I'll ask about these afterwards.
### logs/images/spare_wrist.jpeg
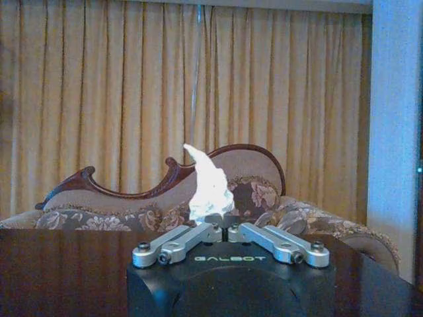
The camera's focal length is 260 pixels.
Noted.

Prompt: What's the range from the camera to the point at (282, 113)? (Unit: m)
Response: 2.40 meters from the camera.

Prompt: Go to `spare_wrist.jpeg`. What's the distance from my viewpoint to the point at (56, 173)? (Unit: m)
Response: It's 2.29 meters away.

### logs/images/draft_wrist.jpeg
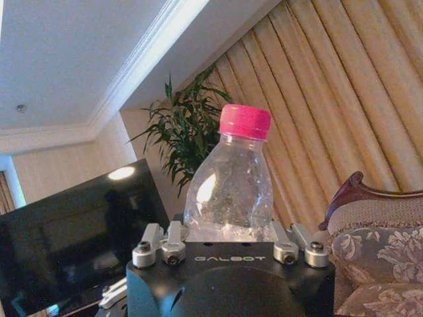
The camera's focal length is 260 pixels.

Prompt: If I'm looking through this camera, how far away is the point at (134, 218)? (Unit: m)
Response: About 2.36 meters from the camera.

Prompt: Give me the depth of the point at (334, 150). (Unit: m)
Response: Depth: 2.09 meters.

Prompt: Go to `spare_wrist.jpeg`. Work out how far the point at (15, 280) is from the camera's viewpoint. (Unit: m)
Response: I'd say 0.39 meters.

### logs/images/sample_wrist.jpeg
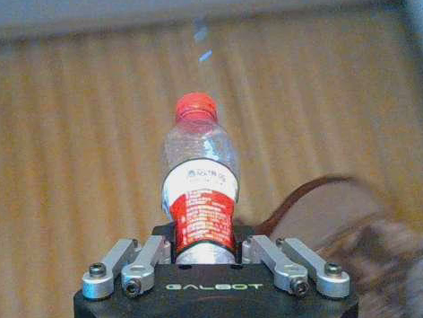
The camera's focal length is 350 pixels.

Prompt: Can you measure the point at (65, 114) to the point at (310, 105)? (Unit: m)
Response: Close to 1.32 meters.

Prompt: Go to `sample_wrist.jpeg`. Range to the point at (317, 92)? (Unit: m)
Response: That's 2.05 meters.

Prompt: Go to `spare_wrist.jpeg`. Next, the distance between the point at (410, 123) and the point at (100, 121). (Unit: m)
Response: Estimated: 2.33 meters.

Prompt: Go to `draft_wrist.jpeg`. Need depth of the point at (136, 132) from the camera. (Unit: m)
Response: Around 2.81 meters.

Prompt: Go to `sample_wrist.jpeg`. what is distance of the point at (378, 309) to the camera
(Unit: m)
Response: Looks like 1.19 meters.

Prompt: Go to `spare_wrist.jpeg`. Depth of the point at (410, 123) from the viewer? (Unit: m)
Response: Maybe 1.62 meters.

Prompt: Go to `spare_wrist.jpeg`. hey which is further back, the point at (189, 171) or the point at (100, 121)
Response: My answer is the point at (100, 121).

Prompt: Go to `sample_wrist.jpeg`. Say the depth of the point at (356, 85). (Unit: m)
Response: 2.12 meters.

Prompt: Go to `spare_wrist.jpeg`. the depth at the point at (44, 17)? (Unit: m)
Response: Looks like 2.25 meters.

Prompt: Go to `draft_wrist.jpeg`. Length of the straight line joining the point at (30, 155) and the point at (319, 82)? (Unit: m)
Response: It comes to 3.12 meters.

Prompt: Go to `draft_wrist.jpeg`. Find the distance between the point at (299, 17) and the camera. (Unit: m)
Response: Roughly 2.07 meters from the viewpoint.

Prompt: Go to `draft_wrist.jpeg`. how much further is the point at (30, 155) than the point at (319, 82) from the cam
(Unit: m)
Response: It's 0.88 meters deeper.

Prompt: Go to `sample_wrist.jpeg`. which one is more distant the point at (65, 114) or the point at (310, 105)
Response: The point at (310, 105), I'd say.

